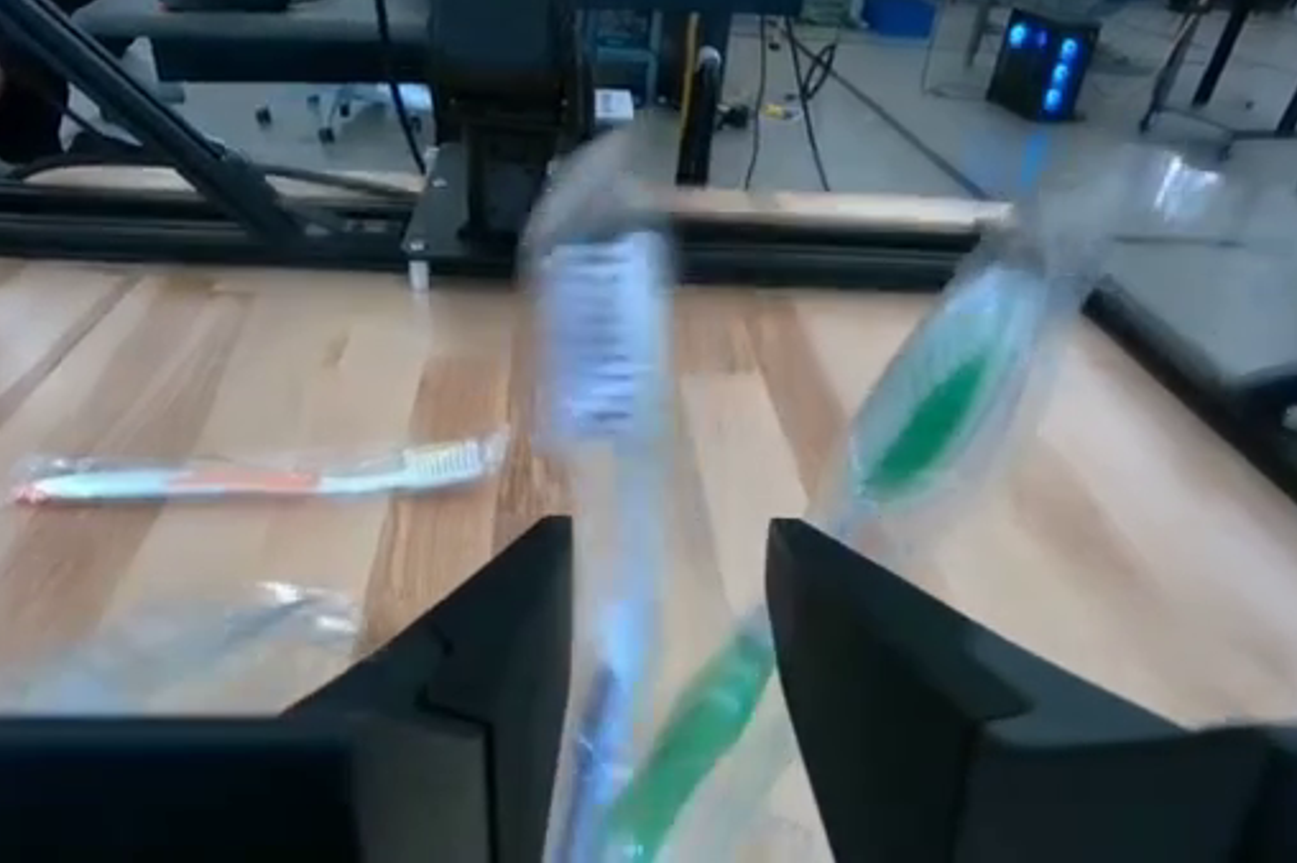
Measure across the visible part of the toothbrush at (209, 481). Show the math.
True span ≈ 18.9 cm
Edge pixels: (16, 496), (497, 461)
Span in the image = √((497 - 16)² + (496 - 461)²) = 482 px
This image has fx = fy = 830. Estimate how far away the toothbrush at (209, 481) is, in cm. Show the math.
Depth = focal length · true span / span in the image = 830 · 18.9 / 482 = 32.5 cm
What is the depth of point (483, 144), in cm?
47.4
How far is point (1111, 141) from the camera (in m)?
3.978
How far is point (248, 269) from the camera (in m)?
0.497
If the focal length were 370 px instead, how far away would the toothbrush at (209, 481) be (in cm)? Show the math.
Depth = focal length · true span / span in the image = 370 · 18.9 / 482 = 14.5 cm
